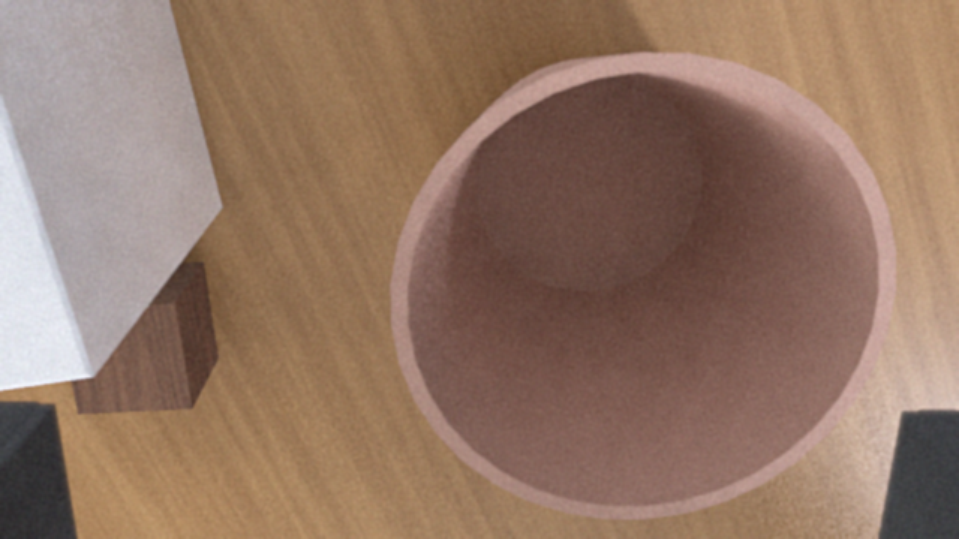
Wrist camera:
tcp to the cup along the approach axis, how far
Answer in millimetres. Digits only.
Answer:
131
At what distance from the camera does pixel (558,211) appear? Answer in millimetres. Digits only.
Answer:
245
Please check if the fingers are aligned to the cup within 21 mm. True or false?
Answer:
false
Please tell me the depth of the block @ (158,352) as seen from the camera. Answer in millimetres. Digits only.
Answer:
231
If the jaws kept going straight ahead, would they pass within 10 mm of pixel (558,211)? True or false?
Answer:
false
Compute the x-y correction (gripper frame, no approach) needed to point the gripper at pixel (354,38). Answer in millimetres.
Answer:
left by 30 / up by 35
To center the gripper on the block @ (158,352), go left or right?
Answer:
left
